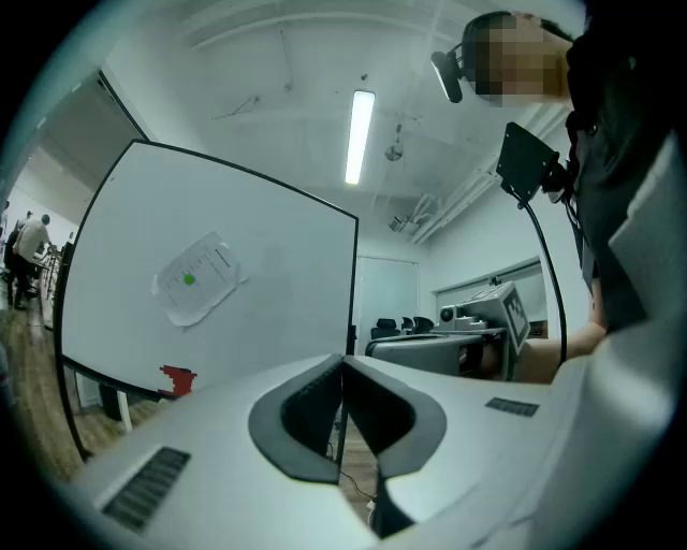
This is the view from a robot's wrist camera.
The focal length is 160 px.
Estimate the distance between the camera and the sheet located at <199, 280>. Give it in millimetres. Roughly 406 millimetres from the viewpoint.
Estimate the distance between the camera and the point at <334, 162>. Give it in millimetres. Roughly 2591 millimetres from the viewpoint.
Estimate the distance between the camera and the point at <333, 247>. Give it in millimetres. Roughly 737 millimetres from the viewpoint.
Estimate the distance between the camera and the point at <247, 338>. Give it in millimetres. Roughly 463 millimetres from the viewpoint.
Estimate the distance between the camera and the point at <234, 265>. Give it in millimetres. Roughly 479 millimetres from the viewpoint.
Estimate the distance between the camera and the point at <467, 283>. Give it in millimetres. Roughly 2589 millimetres from the viewpoint.
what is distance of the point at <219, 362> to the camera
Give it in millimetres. Estimated at 394 millimetres.
